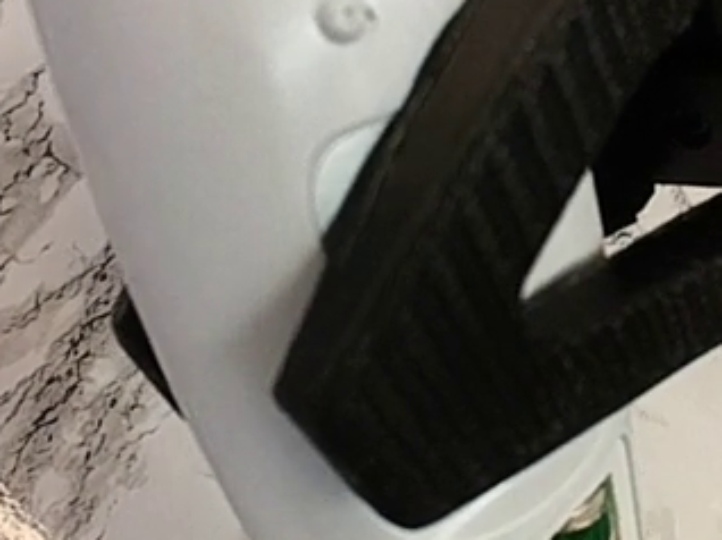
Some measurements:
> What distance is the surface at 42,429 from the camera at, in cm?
22.6
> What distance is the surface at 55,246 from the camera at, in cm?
25.6
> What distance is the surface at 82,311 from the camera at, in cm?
24.8
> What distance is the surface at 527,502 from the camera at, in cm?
6.4
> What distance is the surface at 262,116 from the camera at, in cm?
4.7
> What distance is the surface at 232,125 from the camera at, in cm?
4.7
